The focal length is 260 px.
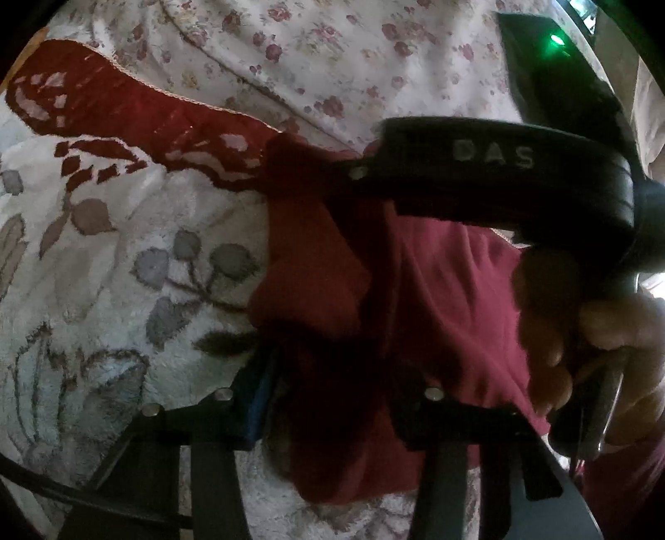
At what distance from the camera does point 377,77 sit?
218mm

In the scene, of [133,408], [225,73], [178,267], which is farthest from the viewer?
[225,73]

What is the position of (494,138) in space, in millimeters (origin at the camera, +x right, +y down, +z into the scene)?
(47, -40, 53)

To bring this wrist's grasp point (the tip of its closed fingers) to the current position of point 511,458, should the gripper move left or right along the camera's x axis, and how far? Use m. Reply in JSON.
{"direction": "right", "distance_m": 0.051}

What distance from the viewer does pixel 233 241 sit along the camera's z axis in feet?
0.48

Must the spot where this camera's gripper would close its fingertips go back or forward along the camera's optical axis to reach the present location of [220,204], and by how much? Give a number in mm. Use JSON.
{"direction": "forward", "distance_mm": 25}

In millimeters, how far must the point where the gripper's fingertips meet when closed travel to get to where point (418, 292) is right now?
57

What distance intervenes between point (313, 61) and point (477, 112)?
0.22 meters

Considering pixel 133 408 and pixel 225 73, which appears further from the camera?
pixel 225 73

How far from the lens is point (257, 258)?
0.15 metres

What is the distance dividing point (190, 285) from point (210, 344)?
3.4cm

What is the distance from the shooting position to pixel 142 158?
158 millimetres

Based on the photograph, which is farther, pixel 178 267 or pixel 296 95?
pixel 296 95

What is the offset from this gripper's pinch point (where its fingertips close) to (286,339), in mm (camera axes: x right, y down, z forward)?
(-19, -8, -21)

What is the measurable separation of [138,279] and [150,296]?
0.01 metres

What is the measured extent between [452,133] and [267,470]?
0.15 metres

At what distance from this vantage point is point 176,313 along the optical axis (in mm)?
111

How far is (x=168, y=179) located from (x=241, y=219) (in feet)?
0.21

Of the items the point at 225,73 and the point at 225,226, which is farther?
the point at 225,73

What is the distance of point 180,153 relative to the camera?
0.17 meters

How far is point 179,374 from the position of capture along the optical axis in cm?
9.8

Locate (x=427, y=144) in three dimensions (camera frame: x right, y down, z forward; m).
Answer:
(0.028, -0.039, 0.062)

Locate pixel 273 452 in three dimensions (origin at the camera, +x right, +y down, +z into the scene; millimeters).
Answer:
(-26, 81, 96)

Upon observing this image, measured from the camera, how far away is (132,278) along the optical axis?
0.329 ft

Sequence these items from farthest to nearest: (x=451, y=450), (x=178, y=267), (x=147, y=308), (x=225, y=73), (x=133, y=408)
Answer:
1. (x=225, y=73)
2. (x=178, y=267)
3. (x=147, y=308)
4. (x=133, y=408)
5. (x=451, y=450)

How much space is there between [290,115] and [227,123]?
0.07 metres

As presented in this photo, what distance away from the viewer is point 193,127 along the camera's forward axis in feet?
0.64
